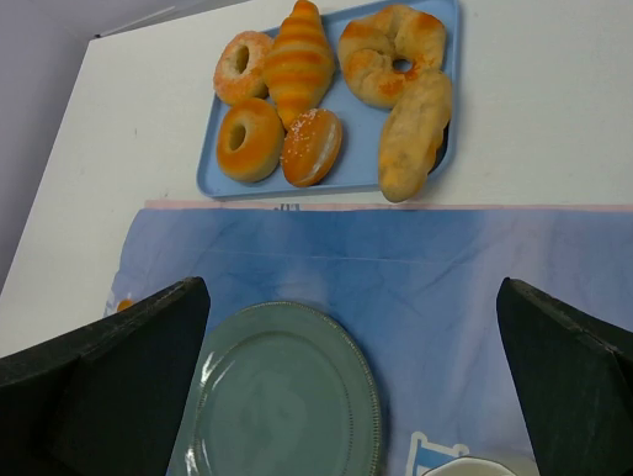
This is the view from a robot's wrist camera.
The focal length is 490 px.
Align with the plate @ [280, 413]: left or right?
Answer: left
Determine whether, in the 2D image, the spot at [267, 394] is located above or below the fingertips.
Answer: below
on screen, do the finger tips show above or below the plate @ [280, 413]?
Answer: above
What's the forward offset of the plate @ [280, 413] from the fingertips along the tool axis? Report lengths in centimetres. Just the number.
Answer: 7.0
